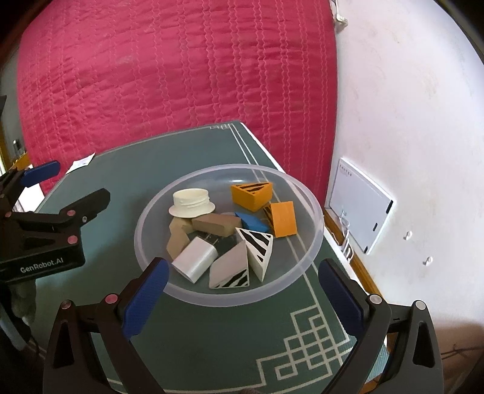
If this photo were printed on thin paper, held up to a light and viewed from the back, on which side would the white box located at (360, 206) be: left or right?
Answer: left
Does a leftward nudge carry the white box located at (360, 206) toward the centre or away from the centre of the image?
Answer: toward the centre
